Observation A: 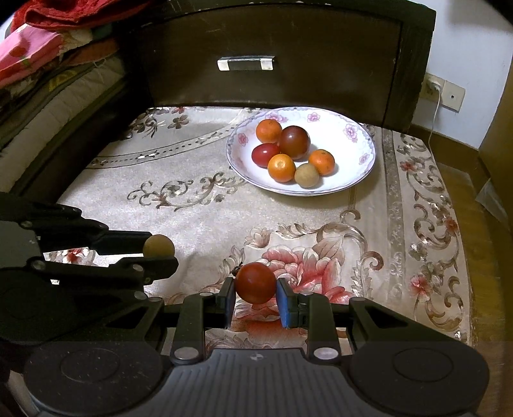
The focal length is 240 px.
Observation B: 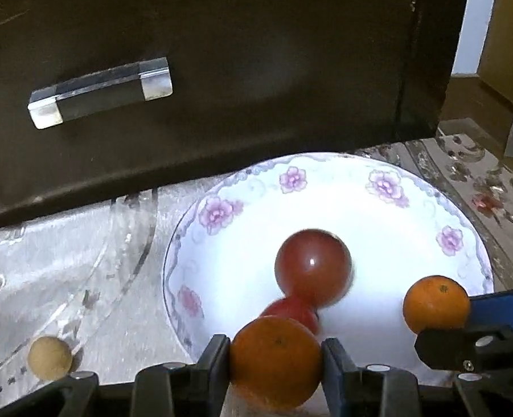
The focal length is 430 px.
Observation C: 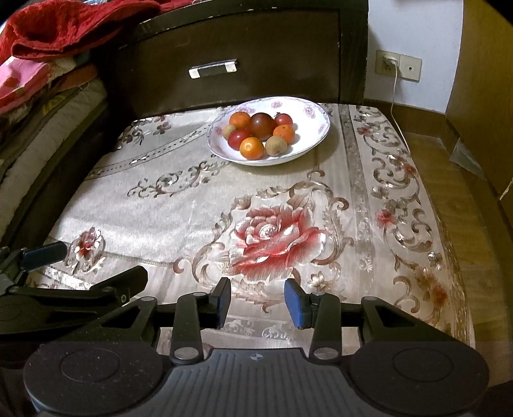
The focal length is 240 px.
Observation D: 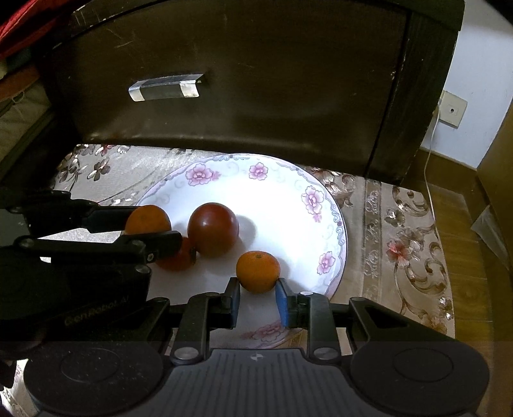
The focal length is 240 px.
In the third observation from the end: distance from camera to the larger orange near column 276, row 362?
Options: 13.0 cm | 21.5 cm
13.0 cm
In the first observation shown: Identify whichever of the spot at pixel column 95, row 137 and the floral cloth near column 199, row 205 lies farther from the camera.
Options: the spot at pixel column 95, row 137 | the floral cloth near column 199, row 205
the spot at pixel column 95, row 137
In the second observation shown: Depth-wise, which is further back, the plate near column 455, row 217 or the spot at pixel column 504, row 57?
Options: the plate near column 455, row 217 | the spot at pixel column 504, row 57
the spot at pixel column 504, row 57
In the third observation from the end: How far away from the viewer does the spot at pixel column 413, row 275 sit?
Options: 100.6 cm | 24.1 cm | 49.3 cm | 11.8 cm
24.1 cm
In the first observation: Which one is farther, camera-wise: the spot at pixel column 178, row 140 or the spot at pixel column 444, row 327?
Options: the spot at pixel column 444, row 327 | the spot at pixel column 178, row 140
the spot at pixel column 178, row 140
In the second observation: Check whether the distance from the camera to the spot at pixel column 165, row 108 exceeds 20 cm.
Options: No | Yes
Yes
